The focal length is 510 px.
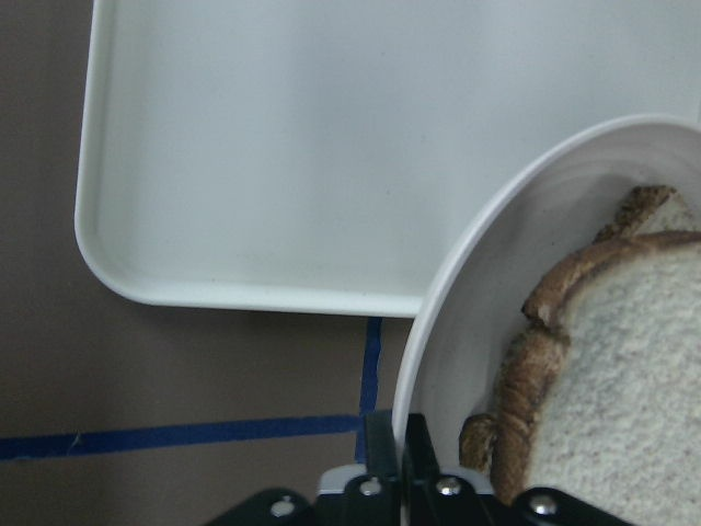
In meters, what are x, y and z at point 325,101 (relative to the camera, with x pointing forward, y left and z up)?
(0.247, 0.013, 0.080)

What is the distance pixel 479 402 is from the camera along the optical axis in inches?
7.11

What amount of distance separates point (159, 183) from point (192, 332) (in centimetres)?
7.0

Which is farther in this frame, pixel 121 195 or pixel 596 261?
pixel 121 195

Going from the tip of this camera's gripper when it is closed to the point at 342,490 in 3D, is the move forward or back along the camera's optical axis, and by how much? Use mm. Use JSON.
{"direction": "back", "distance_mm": 44}

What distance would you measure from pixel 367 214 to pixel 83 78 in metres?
0.14

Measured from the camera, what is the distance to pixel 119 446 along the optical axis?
231mm

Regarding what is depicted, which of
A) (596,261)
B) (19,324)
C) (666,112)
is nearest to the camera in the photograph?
(596,261)

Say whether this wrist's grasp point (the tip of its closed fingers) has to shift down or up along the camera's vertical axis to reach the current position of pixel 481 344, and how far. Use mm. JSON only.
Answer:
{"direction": "up", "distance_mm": 30}

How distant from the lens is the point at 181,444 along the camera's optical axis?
0.790 ft

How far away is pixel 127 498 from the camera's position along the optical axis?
23.4 cm

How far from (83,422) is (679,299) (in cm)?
24.1

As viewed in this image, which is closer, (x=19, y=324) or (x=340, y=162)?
(x=19, y=324)

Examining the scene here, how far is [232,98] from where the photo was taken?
231 millimetres

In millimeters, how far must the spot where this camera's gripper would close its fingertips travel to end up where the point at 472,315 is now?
51

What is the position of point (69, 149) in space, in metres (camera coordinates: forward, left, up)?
(0.211, 0.118, 0.048)

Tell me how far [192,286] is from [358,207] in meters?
0.09

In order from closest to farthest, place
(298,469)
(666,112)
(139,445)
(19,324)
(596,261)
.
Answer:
(596,261), (19,324), (139,445), (298,469), (666,112)

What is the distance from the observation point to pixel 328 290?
0.26 meters

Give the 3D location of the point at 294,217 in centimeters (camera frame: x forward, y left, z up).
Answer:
(24.7, 2.9, 2.3)

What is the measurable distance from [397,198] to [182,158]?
10.8cm

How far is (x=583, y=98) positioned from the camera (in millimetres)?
303

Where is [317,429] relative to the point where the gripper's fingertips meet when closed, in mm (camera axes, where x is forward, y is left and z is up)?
(106, 32, -28)

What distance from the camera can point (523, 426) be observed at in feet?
0.53

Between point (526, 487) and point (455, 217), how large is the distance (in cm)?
15.3

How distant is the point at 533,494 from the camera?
0.350ft
